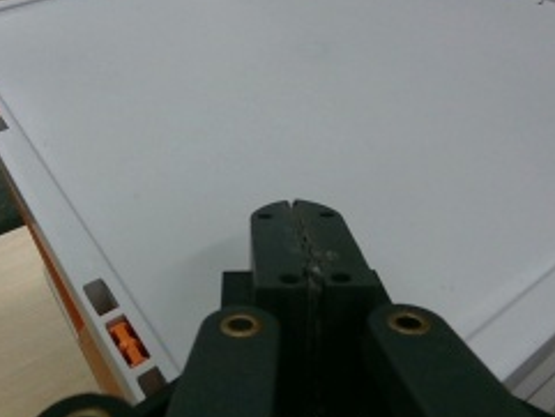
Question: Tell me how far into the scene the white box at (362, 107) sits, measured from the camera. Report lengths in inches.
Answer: 6.5

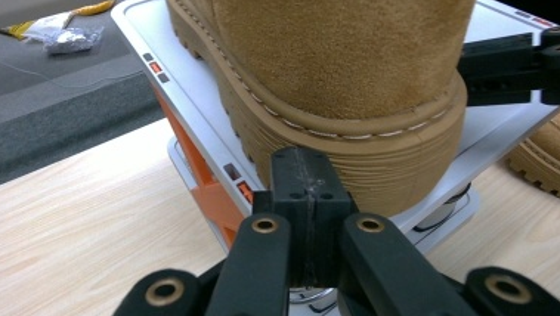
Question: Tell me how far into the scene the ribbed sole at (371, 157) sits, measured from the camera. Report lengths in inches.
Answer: 4.5

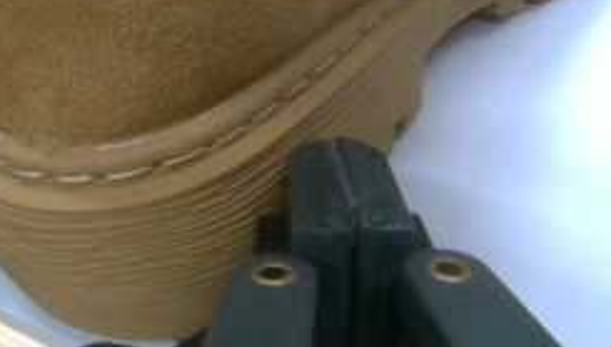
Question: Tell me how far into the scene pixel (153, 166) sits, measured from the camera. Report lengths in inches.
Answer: 4.1

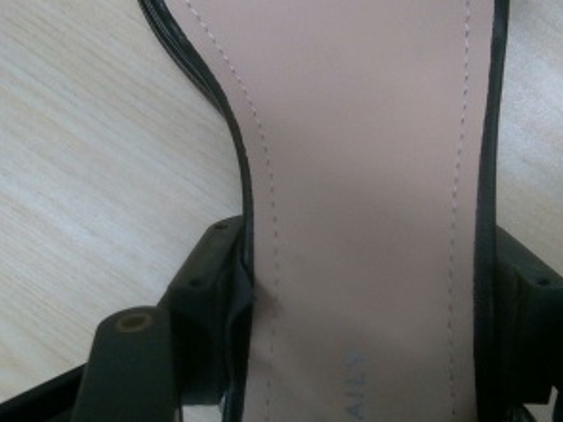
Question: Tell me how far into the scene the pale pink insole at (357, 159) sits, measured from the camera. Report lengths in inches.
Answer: 3.0

